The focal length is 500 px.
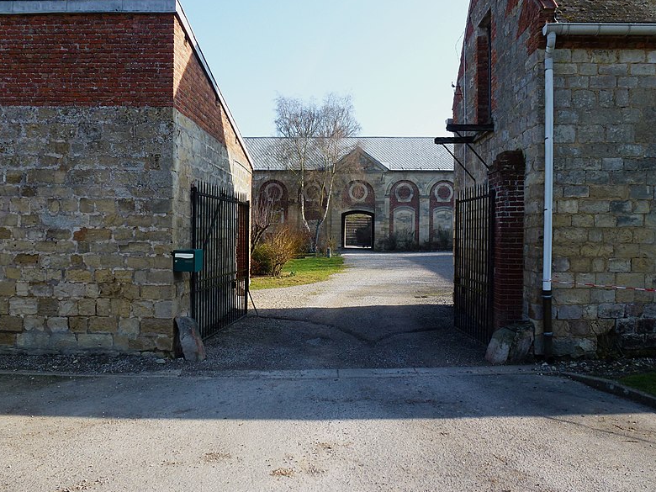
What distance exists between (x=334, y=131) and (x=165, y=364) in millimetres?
32785

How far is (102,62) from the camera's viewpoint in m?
6.76

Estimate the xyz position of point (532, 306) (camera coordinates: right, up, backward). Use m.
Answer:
(2.79, -0.82, -6.81)

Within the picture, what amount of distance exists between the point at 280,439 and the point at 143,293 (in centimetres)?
332

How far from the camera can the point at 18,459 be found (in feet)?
13.1

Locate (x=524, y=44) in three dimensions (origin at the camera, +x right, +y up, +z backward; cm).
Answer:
(279, 286, -712)

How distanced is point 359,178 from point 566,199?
3468 centimetres

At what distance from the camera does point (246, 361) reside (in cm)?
713

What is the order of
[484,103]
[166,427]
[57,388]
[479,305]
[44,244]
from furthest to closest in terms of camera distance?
[484,103]
[479,305]
[44,244]
[57,388]
[166,427]

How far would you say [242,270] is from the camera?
451 inches

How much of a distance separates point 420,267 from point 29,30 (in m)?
19.5

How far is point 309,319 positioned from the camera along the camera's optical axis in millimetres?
10308

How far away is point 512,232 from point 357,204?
1360 inches

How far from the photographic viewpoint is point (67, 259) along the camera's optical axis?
6829mm

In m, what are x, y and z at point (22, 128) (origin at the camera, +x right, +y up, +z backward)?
(-4.16, 1.60, -6.84)

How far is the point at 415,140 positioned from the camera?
154ft

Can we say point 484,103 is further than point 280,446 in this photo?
Yes

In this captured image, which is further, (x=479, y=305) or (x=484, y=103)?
(x=484, y=103)

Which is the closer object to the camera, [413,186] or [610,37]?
[610,37]

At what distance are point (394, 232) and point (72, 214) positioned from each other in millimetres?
35519

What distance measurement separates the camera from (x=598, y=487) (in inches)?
139

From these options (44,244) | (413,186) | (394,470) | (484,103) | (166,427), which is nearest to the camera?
(394,470)

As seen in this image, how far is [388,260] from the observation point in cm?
2985
